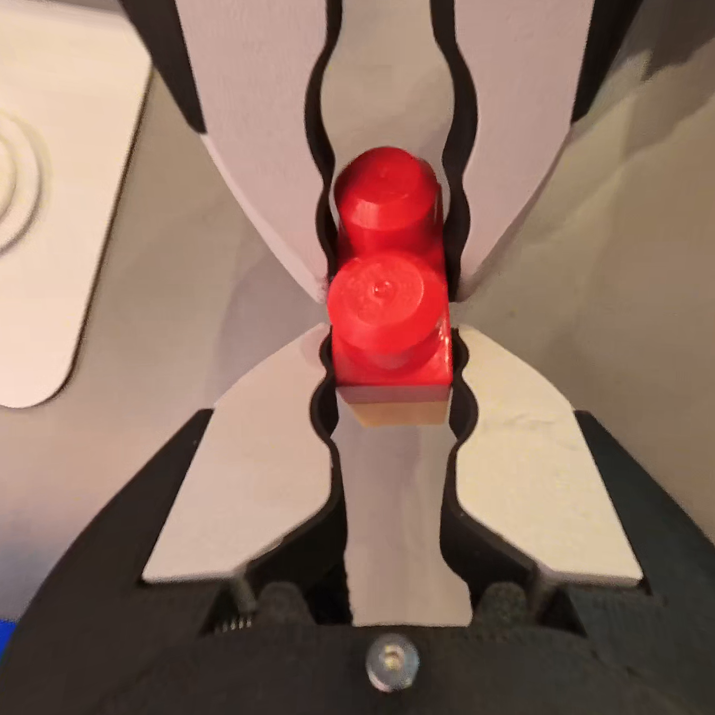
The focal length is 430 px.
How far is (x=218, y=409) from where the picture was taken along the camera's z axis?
0.095 m

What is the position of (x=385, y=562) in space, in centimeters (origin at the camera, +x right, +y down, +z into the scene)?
(1.5, 10.4, 21.4)

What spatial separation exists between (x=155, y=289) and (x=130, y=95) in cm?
11.1

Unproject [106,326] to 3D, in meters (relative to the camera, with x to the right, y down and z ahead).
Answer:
(-0.137, -0.016, 0.252)

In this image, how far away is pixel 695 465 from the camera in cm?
19.0

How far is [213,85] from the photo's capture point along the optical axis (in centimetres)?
8.7

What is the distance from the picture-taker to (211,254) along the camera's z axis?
0.244 metres

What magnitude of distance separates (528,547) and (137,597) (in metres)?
0.056

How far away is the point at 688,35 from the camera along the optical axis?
0.204 metres

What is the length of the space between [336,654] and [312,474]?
32 mm

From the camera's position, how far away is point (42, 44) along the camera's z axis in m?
0.267

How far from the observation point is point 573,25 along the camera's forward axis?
77mm

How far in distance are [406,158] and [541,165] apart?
1.29 inches

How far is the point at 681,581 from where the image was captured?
0.056 metres

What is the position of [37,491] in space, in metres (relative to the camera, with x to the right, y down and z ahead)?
(-0.173, 0.074, 0.251)

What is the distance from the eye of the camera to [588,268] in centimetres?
20.6

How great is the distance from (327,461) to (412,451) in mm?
143
